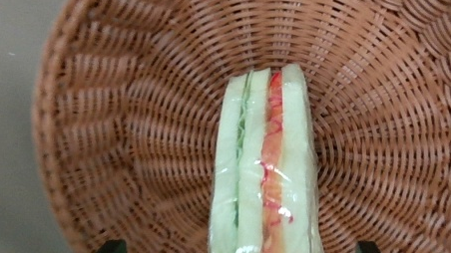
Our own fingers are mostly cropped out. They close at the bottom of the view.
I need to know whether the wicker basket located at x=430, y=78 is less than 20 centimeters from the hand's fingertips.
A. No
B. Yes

B. Yes

